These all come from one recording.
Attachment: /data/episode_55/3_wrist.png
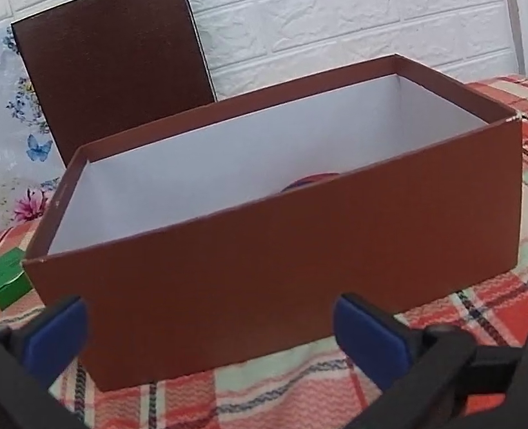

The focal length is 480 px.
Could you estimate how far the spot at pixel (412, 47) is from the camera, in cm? 57.7
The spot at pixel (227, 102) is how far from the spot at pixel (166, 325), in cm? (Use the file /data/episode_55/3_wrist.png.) 18.8
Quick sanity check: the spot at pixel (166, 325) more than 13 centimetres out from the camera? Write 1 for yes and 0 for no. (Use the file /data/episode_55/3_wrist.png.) 1
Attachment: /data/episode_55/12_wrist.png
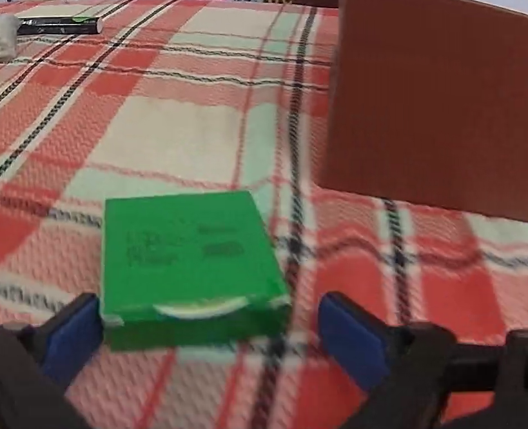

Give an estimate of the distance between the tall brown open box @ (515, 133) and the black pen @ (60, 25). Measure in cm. 35.1
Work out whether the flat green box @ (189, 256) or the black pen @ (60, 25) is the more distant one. black pen
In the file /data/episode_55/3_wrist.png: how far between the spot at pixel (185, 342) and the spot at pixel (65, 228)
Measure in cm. 10.2
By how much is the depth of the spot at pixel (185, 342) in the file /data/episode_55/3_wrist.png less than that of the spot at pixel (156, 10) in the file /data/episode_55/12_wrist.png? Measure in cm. 16.6
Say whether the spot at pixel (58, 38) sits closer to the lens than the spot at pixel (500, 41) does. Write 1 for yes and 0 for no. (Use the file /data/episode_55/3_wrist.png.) 1
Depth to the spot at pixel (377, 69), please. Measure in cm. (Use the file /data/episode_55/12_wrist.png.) 17.8
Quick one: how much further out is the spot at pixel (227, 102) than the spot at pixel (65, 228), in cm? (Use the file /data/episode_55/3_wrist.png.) 8.5
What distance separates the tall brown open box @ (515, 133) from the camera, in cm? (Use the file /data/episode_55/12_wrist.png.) 18.2
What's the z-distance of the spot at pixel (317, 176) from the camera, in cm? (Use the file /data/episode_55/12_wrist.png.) 22.5
